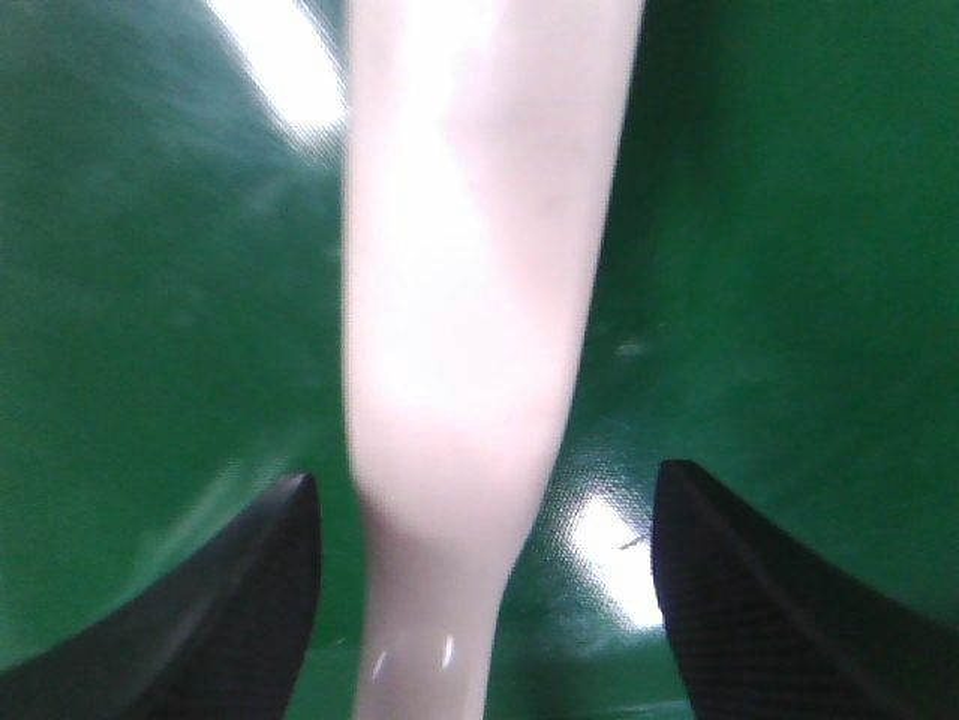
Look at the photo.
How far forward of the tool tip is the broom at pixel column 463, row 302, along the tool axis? 0.2 inches.
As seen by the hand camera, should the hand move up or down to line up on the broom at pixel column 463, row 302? Up.
